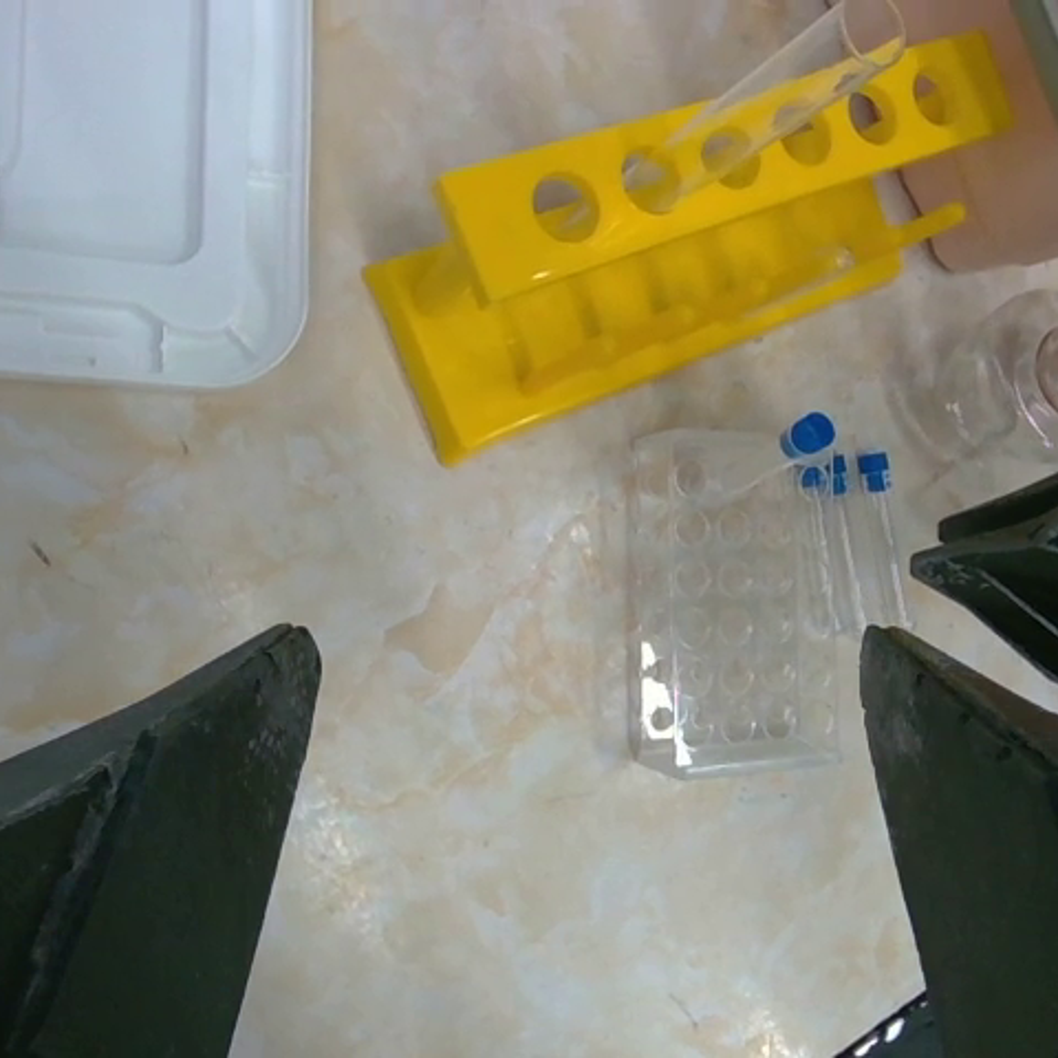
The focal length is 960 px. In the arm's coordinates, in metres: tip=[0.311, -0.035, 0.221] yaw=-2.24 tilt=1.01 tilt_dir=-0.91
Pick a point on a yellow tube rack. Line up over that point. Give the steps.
Yellow tube rack: at (501, 331)
Spot straight below the gripper: (383, 635)
Offset right in the picture ≈ 0.039 m
Offset up in the picture ≈ 0.112 m
Picture right, in the arm's axes = (cos(yaw), sin(yaw)) = (cos(-2.24), sin(-2.24)) = (-0.620, -0.784)
Picture up, in the arm's axes = (-sin(yaw), cos(yaw)) = (0.784, -0.620)
Move = offset right · picture right + offset up · picture up = 0.039 · (-0.620, -0.784) + 0.112 · (0.784, -0.620) = (0.064, -0.100) m
Target = tip + move = (0.311, -0.035) + (0.064, -0.100) = (0.375, -0.135) m
Length of the move = √(0.064² + (-0.100)²) = 0.119 m
Lined up before moving (within 0.02 m)? 0.119 ≥ 0.02, so no
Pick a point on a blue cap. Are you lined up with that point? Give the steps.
Blue cap: at (876, 468)
Spot straight below the gripper: (383, 635)
Offset right in the picture ≈ 0.213 m
Offset up in the picture ≈ 0.072 m
Picture right, in the arm's axes = (cos(yaw), sin(yaw)) = (cos(-2.24), sin(-2.24)) = (-0.620, -0.784)
Picture up, in the arm's axes = (-sin(yaw), cos(yaw)) = (0.784, -0.620)
Move = offset right · picture right + offset up · picture up = 0.213 · (-0.620, -0.784) + 0.072 · (0.784, -0.620) = (-0.076, -0.212) m
Target = tip + move = (0.311, -0.035) + (-0.076, -0.212) = (0.235, -0.247) m
Length of the move = √((-0.076)² + (-0.212)²) = 0.225 m
Lined up (within 0.02 m)? 0.225 ≥ 0.02, so no
